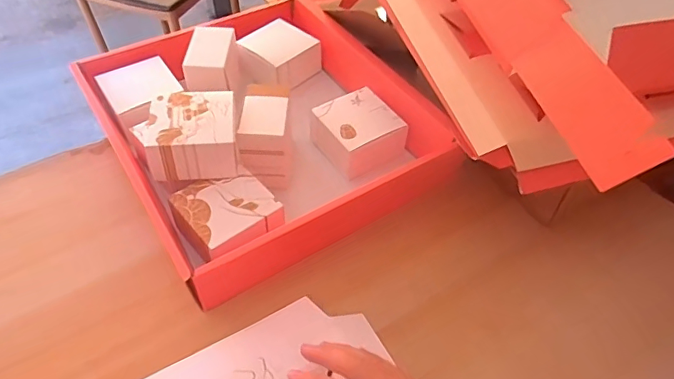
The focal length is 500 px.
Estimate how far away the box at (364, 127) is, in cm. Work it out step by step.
Edges: (320, 151), (396, 113)
Real span ~ 10.2 cm
Span in the image = sqrt((396 - 320)**2 + (151 - 113)**2) = 85 px
Depth = focal length * real span / span in the image = 500 * 10.2 / 85 = 60.0 cm
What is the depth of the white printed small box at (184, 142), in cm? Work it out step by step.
Edges: (131, 131), (235, 131)
Real span ~ 11.0 cm
Span in the image = 235 - 131 = 104 px
Depth = focal length * real span / span in the image = 500 * 11.0 / 104 = 52.9 cm
